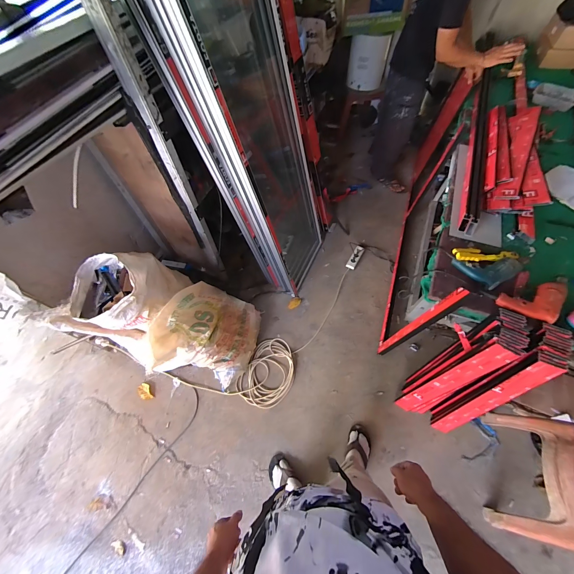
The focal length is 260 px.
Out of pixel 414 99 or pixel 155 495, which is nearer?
pixel 155 495

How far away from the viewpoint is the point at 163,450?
4.223 feet

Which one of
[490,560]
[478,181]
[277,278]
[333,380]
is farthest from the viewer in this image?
[277,278]

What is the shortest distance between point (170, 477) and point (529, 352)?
156.8 cm

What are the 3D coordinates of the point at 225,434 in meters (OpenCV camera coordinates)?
(-0.317, 0.761, 1.330)

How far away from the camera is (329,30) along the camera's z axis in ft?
5.564

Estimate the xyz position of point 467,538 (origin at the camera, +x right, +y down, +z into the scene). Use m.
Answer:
(0.278, 0.386, 0.397)

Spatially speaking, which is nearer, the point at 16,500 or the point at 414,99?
the point at 16,500

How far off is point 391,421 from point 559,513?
60.4cm

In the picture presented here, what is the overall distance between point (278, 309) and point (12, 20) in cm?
149.1

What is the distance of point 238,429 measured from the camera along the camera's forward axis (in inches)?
52.75

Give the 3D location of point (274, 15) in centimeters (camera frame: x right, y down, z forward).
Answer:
(-4.6, -99.8, 95.0)

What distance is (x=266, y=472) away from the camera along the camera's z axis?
1.257 metres

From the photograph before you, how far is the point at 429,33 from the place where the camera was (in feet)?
4.435

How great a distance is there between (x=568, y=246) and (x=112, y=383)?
2256 millimetres

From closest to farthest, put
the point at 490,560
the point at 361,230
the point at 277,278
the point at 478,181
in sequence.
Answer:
the point at 490,560, the point at 478,181, the point at 277,278, the point at 361,230

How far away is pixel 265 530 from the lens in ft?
1.242

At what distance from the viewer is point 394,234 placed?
190.4 centimetres

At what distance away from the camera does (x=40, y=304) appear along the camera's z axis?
112.4 cm

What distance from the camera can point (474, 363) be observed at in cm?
95.0

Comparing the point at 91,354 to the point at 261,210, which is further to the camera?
the point at 91,354

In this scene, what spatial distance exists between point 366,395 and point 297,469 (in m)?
0.503

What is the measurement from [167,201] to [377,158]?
61.99 inches
